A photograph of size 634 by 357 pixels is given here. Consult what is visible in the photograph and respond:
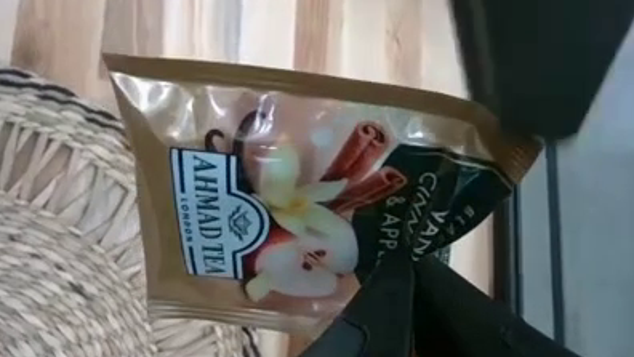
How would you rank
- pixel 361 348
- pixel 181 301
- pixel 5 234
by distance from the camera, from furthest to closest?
pixel 5 234 → pixel 181 301 → pixel 361 348

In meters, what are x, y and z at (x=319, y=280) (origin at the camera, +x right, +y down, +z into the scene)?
(0.001, 0.022, 0.115)

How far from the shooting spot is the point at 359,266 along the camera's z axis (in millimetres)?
111

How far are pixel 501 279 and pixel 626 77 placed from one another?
238.9 cm

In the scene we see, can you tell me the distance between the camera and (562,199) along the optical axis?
1.973 metres

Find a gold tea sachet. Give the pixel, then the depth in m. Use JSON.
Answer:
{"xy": [303, 202], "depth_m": 0.106}

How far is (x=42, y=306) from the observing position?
284mm

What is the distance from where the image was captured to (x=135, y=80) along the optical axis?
101 mm

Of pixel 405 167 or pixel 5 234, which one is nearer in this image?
pixel 405 167

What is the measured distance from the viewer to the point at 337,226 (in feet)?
0.352

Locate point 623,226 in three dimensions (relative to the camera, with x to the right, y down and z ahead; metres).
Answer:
(1.365, 0.214, 2.202)

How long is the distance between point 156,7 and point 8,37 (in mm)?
86

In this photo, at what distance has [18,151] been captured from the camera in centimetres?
28.8

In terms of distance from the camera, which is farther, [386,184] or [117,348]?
[117,348]

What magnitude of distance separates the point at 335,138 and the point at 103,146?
0.800 feet

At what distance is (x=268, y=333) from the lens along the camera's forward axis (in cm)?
35.2

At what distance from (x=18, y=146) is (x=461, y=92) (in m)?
0.364

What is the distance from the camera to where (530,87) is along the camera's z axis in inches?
2.92
